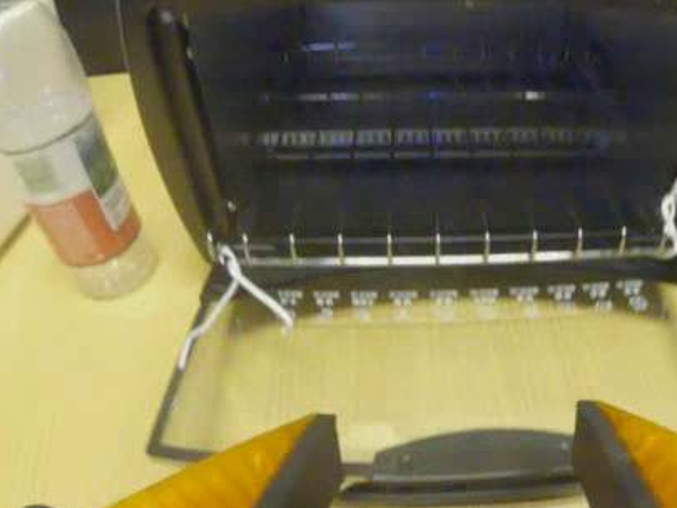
Between the bottle near (47,131) and the spot at (612,268), the object deeper in the scene is the spot at (612,268).
The bottle near (47,131) and the spot at (111,261) are ten centimetres apart.
Along the camera's viewing axis, the spot at (286,276) is twenty-nine centimetres out.
The scene depth at the spot at (19,378) is twenty-eight centimetres.
In the depth comparison of the spot at (111,261) and the spot at (480,495), the closer one is the spot at (480,495).
